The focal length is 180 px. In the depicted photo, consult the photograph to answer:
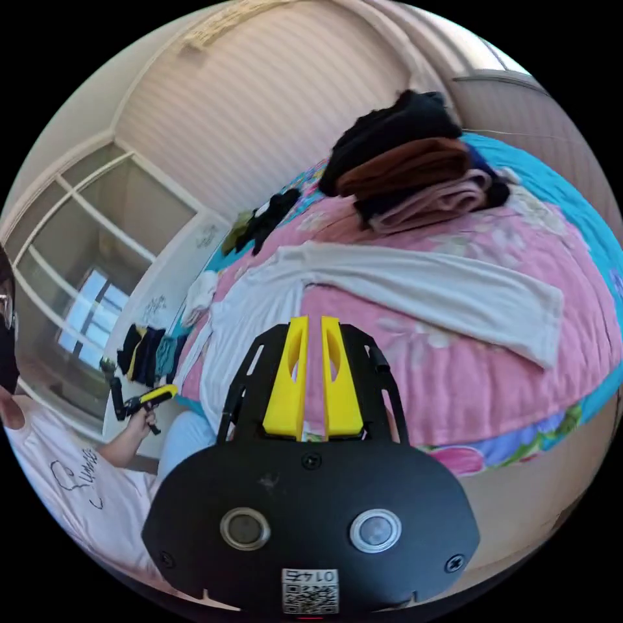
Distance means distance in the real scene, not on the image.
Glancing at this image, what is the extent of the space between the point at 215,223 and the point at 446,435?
2537mm

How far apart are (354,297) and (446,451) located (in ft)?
1.061

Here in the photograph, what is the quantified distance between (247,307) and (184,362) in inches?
22.12

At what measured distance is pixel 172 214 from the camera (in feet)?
5.017

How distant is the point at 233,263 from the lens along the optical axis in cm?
112.3

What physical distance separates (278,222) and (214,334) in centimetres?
75.0

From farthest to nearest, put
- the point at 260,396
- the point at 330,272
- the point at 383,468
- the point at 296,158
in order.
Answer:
the point at 296,158, the point at 330,272, the point at 260,396, the point at 383,468

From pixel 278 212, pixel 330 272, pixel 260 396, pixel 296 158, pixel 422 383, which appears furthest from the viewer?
pixel 296 158

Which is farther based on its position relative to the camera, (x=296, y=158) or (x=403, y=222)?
(x=296, y=158)

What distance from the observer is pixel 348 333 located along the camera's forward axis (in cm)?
10.1

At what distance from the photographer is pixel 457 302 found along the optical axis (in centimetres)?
23.5

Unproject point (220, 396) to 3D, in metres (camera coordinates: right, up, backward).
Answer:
(-0.298, -0.248, -0.508)

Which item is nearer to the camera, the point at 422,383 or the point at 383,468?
the point at 383,468

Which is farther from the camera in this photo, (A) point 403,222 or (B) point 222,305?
(B) point 222,305

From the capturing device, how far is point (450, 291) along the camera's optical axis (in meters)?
0.251

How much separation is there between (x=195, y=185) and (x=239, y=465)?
2503mm

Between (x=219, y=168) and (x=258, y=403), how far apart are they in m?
2.263

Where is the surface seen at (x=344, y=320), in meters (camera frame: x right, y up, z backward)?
(0.064, -0.003, -0.367)

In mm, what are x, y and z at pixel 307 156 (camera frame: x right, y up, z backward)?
(-53, 1565, -1343)

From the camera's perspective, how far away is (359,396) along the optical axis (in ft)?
0.225

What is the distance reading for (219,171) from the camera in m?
1.393

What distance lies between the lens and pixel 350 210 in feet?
1.842

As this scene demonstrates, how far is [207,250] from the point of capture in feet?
5.707
